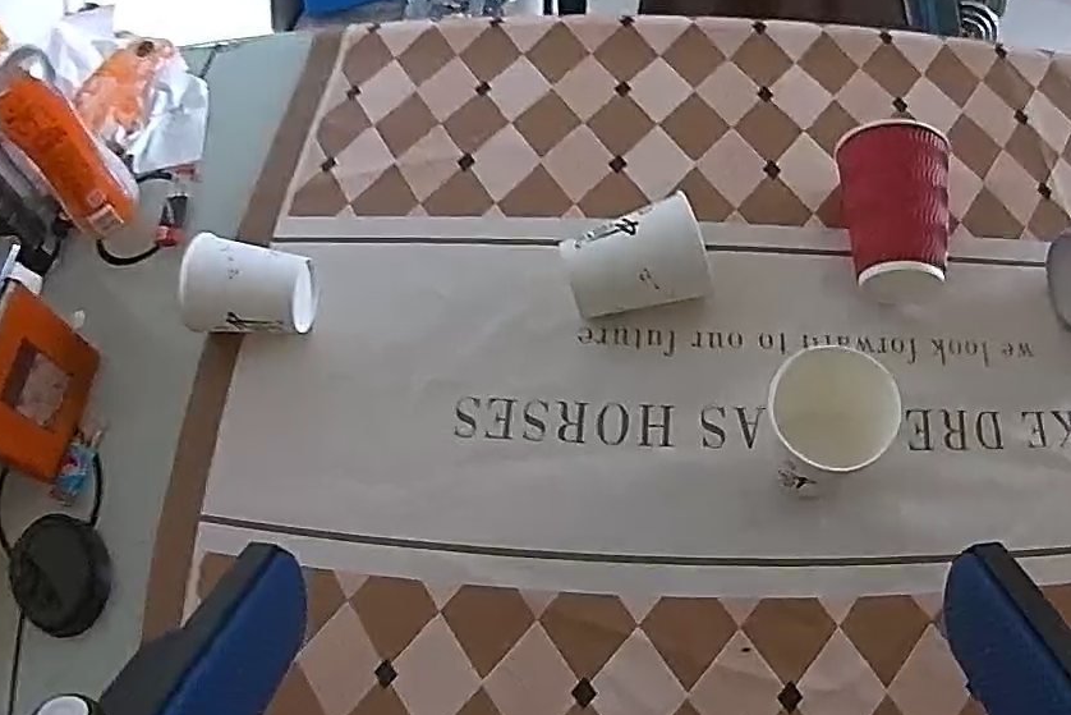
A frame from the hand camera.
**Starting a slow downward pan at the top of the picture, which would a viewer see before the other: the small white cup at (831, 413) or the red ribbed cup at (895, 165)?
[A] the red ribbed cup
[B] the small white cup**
[A] the red ribbed cup

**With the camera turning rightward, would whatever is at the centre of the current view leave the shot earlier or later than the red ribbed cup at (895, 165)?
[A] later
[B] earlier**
[B] earlier

